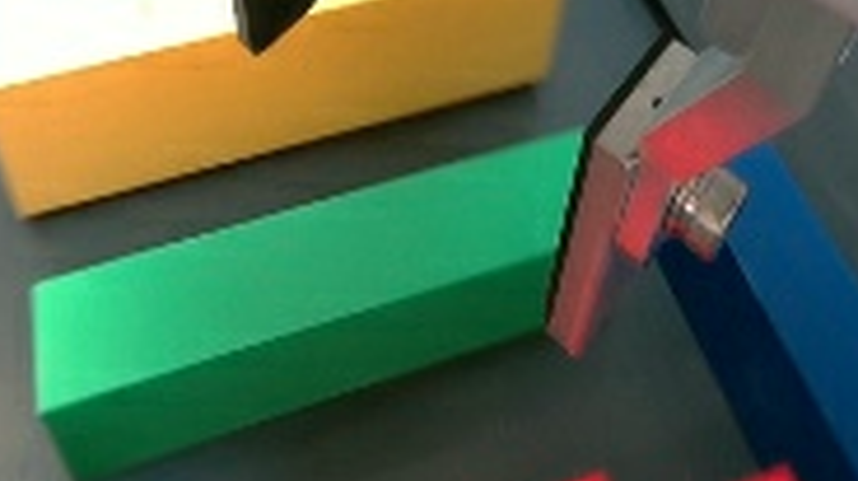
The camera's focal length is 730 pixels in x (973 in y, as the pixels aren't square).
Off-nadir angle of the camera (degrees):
41°
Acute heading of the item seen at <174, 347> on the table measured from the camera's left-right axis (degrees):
20°
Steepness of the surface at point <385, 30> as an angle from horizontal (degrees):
89°
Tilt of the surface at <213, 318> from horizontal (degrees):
0°
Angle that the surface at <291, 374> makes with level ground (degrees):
90°
